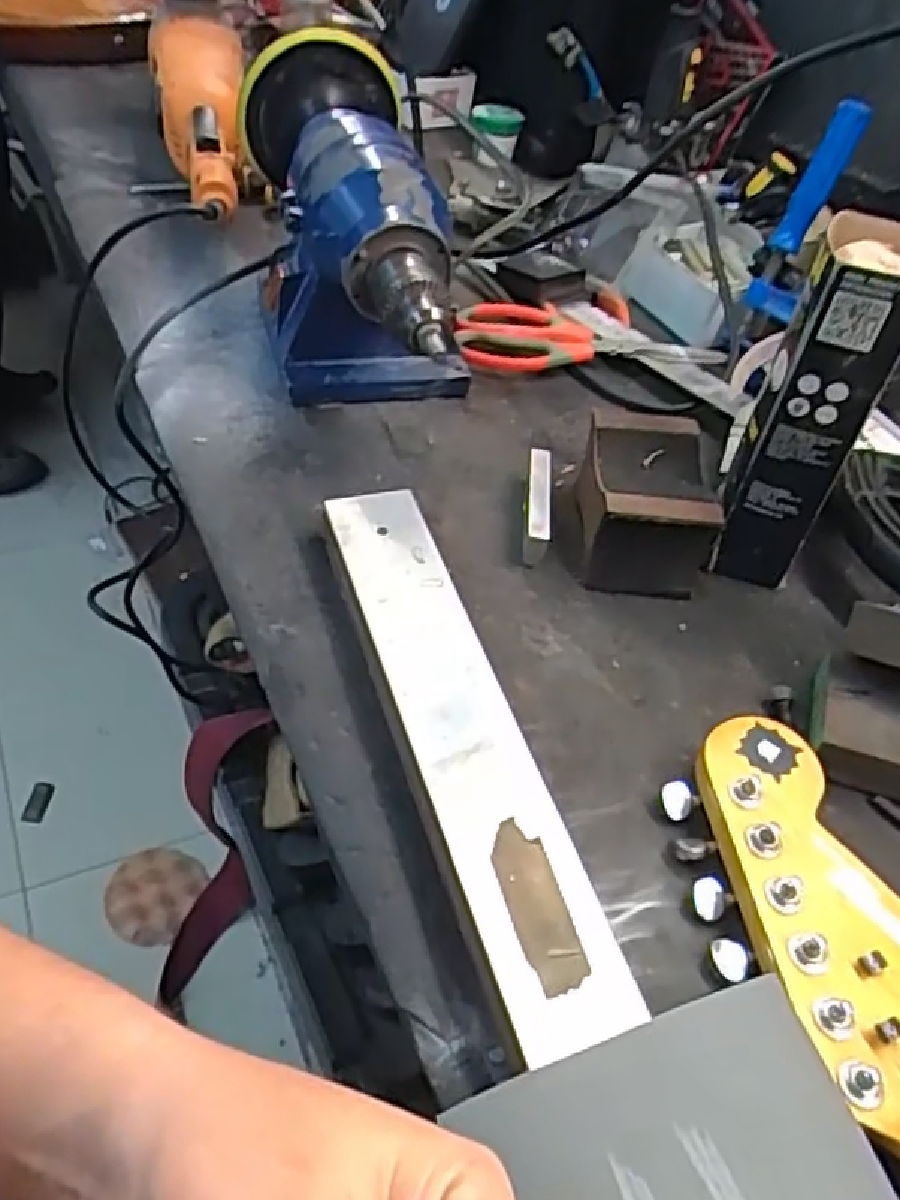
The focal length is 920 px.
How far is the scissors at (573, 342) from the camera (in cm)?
68.6
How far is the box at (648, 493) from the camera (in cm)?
53.6
